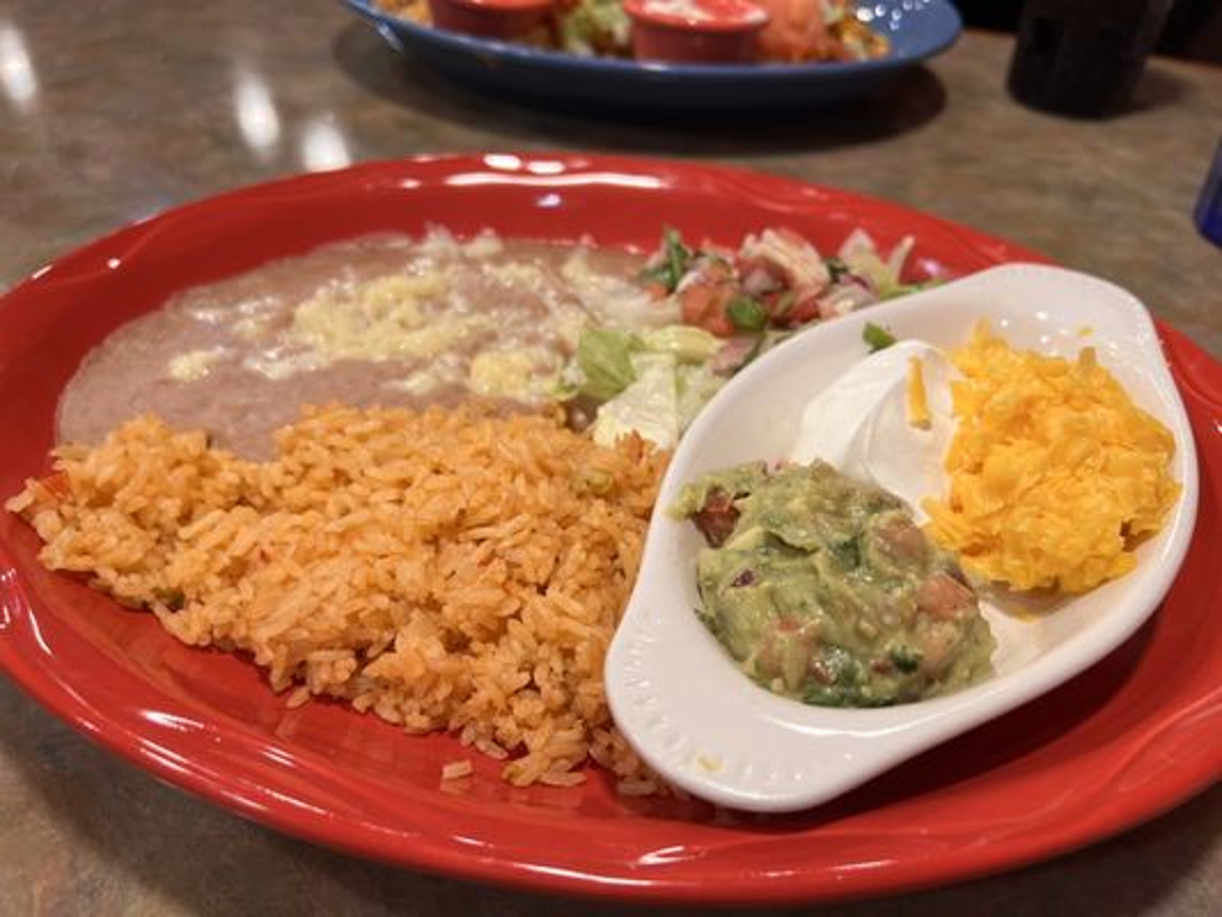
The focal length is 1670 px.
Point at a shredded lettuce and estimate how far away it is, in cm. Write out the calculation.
Location: (643, 404)
Edges: (613, 443), (675, 361)
Span in the image = sqrt((675 - 613)^2 + (443 - 361)^2) = 103 px
Physical span: about 2.8 cm
Distance from the camera = focal length * physical span / span in the image = 1670 * 2.8 / 103 = 45.4 cm
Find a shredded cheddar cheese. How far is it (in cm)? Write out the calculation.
Location: (1048, 471)
Edges: (982, 326), (1099, 583)
Span in the image = sqrt((1099 - 982)^2 + (583 - 326)^2) = 282 px
Physical span: about 6.5 cm
Distance from the camera = focal length * physical span / span in the image = 1670 * 6.5 / 282 = 38.5 cm
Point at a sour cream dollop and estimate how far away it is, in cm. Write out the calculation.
Location: (883, 425)
Edges: (799, 461), (952, 374)
Span in the image = sqrt((952 - 799)^2 + (461 - 374)^2) = 176 px
Physical span: about 4.3 cm
Distance from the camera = focal length * physical span / span in the image = 1670 * 4.3 / 176 = 40.8 cm
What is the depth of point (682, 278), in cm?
50.7
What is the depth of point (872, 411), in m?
0.404
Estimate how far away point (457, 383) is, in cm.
47.1
